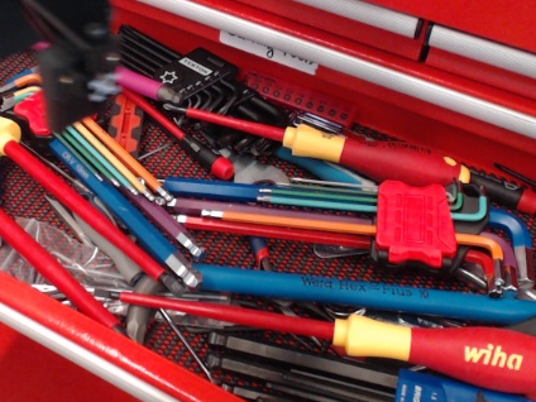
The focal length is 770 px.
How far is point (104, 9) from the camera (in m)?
0.255
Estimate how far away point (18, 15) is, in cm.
31.8
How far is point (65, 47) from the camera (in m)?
0.268
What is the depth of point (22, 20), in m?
0.321
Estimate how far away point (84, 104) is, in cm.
27.2
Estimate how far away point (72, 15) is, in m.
0.252
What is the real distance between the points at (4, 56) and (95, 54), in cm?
9.8
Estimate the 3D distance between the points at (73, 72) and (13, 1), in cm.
5.5
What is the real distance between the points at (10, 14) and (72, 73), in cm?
7.4
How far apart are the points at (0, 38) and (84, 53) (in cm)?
7.9
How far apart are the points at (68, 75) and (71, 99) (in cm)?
1.2
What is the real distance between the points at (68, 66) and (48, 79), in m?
0.012
